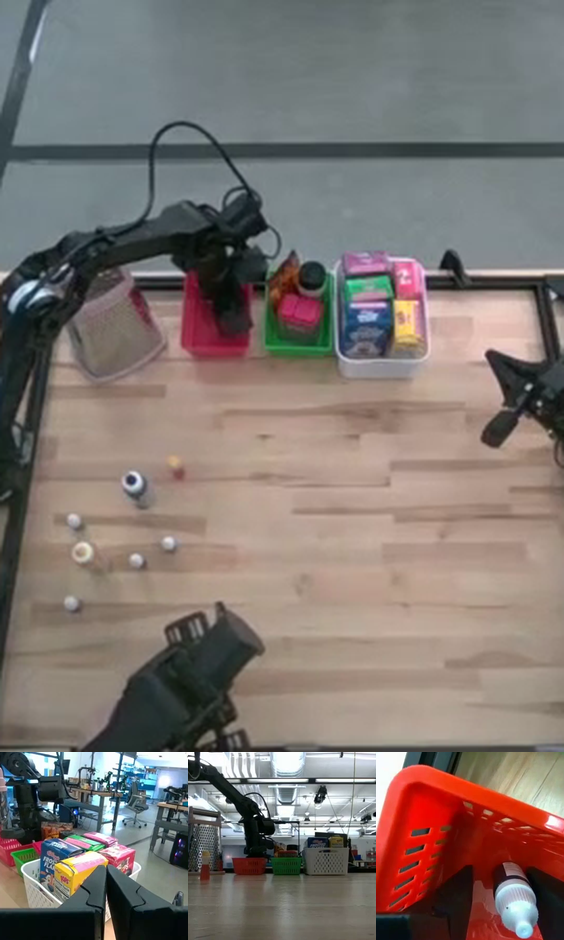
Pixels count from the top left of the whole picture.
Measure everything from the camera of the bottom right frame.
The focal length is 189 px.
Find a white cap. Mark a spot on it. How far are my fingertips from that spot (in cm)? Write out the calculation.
Where the fingertips would meet: pixel (500, 873), depth ≈ 11.0 cm
White cap: pixel (515, 900), depth ≈ 7.2 cm
Forward = object depth − fingertip depth = 7.2 − 11.0 = -3.8 cm
Right of the fingertips ≈ 0.2 cm
Down from the fingertips ≈ 0.4 cm
Distance = √(forward² + right² + down²) = √((-3.8)² + 0.2² + 0.4²) = 3.8 cm
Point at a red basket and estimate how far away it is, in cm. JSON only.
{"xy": [436, 799], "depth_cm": 6.6}
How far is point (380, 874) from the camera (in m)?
0.06
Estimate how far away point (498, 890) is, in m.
0.08
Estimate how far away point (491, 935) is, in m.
0.12
